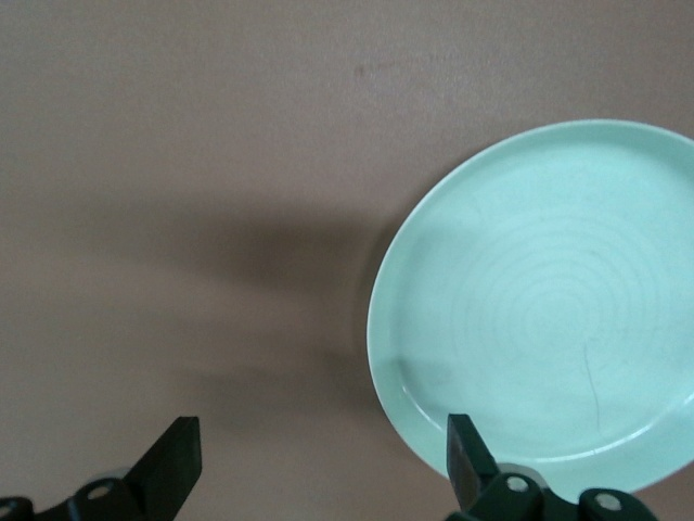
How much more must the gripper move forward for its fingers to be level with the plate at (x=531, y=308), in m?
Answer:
0.040 m in the pointing direction.
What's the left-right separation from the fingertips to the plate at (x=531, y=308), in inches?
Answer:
For the plate at (x=531, y=308): 3.8 in right.
